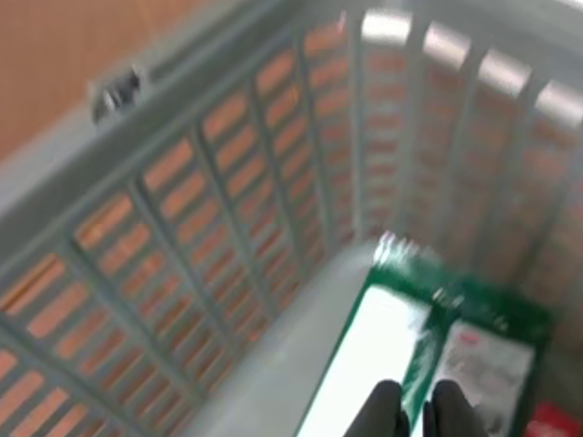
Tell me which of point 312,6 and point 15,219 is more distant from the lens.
Point 312,6
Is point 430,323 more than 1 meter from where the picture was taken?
Nope
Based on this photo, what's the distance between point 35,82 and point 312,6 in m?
~0.219 meters
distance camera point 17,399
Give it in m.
~0.281 meters
